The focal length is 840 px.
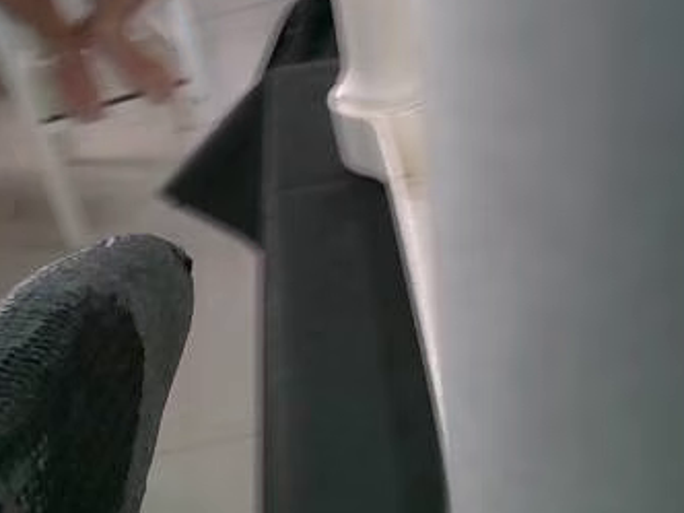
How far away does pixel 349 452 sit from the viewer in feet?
0.873

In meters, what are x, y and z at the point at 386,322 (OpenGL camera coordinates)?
(0.016, -0.024, -0.314)

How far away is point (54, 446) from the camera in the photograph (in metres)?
0.073

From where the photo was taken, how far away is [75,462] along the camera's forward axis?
75 millimetres

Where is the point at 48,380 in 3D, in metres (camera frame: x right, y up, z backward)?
(-0.025, -0.010, -0.074)

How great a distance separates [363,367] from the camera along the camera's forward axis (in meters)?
0.295

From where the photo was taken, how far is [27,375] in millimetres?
73

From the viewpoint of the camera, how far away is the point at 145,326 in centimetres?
8.9

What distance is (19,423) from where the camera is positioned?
7.0 centimetres

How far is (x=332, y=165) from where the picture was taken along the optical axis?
41.7cm

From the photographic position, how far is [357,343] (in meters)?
0.306
